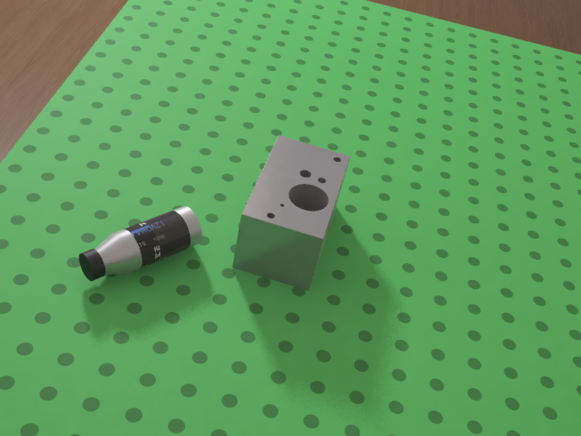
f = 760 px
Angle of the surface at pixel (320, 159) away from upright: 90°
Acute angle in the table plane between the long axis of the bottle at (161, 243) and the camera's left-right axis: 40°
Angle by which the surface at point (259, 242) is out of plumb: 0°
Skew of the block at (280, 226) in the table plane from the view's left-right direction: 76°
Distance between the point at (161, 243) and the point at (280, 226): 4.9 inches
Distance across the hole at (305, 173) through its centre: 0.5 inches
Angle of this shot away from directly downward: 49°
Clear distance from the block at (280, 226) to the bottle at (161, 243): 1.5 inches
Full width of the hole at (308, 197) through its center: 1.7 inches
